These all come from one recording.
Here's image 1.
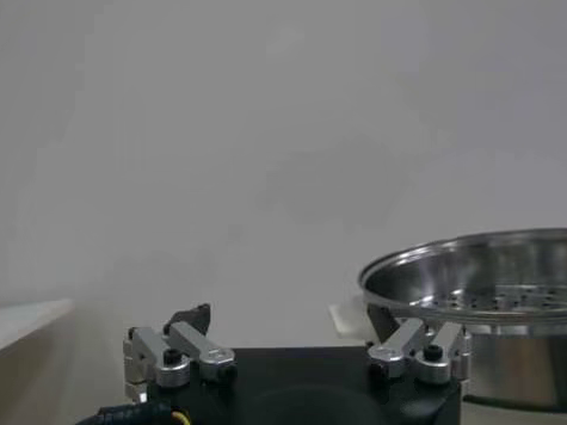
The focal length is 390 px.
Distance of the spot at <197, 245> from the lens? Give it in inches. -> Around 26.0 in.
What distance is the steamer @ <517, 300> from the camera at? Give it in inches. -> About 18.8 in.
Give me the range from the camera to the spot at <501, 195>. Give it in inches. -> Its depth is about 25.7 in.
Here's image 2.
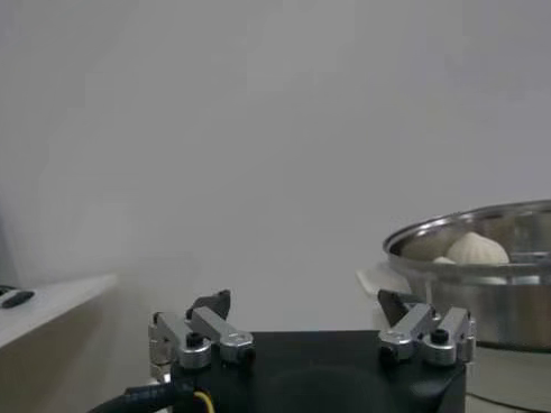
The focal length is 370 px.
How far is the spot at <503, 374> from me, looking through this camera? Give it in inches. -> Its depth is about 11.5 in.
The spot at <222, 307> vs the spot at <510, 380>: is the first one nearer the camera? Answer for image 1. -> no
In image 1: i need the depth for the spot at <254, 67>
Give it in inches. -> I'd estimate 25.0 in.
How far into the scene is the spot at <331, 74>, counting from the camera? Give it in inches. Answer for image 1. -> The spot at <331, 74> sits about 25.0 in away.
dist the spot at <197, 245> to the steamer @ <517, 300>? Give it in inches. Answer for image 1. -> Estimated: 18.4 in.
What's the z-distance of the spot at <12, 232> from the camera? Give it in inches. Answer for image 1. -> 25.7 in or so.
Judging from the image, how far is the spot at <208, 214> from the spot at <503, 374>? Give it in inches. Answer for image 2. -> It's about 20.2 in.
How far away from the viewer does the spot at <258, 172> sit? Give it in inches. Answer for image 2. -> It's roughly 26.3 in from the lens.
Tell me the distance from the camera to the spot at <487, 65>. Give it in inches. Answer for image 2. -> 24.4 in from the camera.
